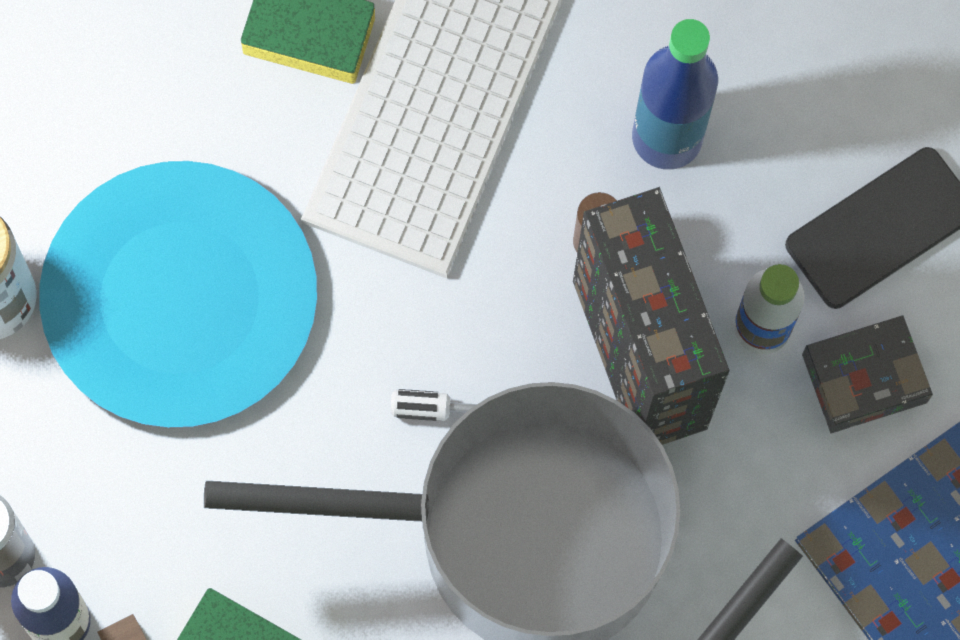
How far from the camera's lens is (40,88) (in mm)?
2548

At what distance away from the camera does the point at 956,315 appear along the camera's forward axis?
250.8cm

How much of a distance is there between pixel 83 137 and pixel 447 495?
1.416 ft

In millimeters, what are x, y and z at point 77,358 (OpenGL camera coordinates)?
(-327, -31, -2470)

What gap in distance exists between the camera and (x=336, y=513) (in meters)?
2.331

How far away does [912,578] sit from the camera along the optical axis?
2434 mm

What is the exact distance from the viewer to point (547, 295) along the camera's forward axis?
98.69 inches

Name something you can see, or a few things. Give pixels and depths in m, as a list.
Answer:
- sponge (310, 35): 2.530 m
- box (649, 316): 2.303 m

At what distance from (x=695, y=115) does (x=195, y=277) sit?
434mm

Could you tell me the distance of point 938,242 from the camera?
8.260 ft

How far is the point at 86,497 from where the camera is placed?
2.455 meters

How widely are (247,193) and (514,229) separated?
0.732 ft

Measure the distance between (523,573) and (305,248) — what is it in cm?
32.2

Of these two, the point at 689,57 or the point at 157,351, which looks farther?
the point at 157,351

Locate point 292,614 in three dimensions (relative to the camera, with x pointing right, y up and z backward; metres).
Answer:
(-0.150, -0.236, -2.432)

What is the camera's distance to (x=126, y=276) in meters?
2.501

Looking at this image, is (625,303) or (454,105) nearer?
(625,303)
